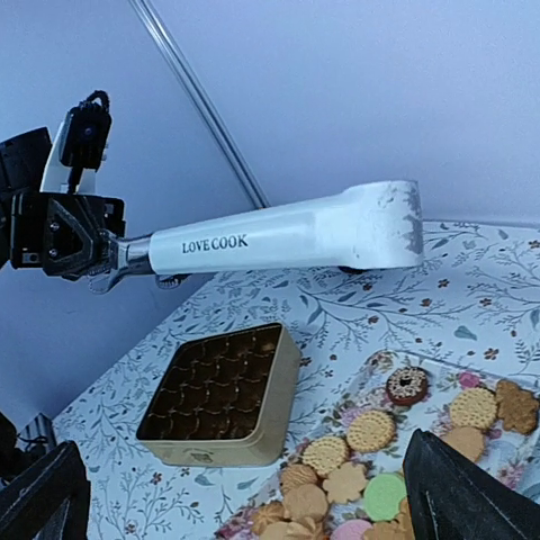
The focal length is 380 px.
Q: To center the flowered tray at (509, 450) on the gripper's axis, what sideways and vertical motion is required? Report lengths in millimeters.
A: Right 228 mm; down 161 mm.
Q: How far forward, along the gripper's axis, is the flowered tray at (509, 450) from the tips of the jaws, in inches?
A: Roughly 3.7 in.
